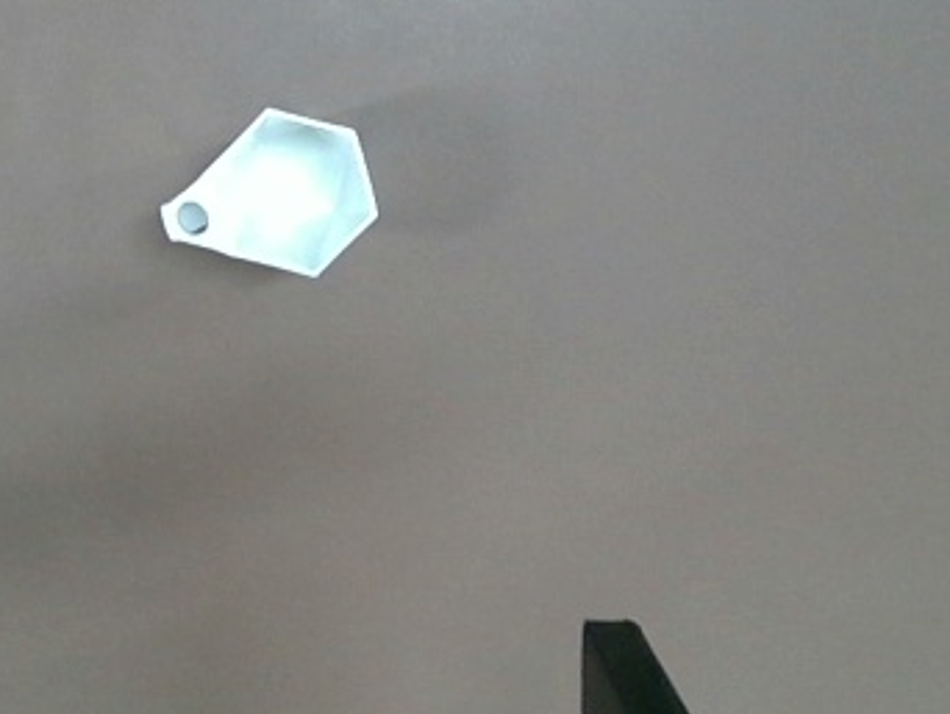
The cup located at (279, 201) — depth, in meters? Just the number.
0.582
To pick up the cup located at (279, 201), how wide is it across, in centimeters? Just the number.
9.6
